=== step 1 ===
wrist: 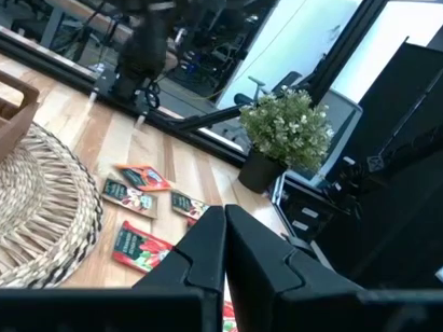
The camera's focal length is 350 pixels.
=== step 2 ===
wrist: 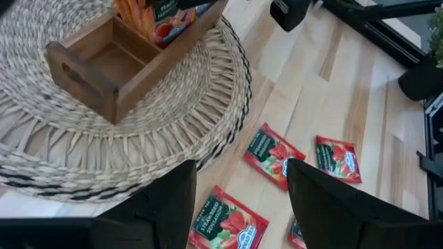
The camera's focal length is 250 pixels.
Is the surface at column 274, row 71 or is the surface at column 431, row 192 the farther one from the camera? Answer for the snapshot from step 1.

the surface at column 274, row 71

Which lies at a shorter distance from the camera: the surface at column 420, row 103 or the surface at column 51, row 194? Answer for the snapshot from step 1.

the surface at column 51, row 194

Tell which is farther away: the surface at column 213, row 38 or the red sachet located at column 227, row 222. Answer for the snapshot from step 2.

the surface at column 213, row 38

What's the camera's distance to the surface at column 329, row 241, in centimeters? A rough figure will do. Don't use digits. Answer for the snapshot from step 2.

seven centimetres

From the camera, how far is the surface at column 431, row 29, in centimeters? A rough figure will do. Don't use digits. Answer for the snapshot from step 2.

forty-five centimetres

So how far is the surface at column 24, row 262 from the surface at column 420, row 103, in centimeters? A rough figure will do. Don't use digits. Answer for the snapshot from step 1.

two hundred seventy-four centimetres

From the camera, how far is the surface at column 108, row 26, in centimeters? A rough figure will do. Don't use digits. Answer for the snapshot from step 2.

twenty-seven centimetres

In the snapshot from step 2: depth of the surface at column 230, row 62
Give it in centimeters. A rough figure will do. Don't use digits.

thirty-seven centimetres

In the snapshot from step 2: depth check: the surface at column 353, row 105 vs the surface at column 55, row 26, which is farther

the surface at column 353, row 105

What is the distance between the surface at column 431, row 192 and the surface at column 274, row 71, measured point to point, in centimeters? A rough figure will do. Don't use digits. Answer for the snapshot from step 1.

two hundred sixty-eight centimetres

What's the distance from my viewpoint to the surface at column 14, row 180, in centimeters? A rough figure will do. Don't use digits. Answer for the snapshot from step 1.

thirty-five centimetres

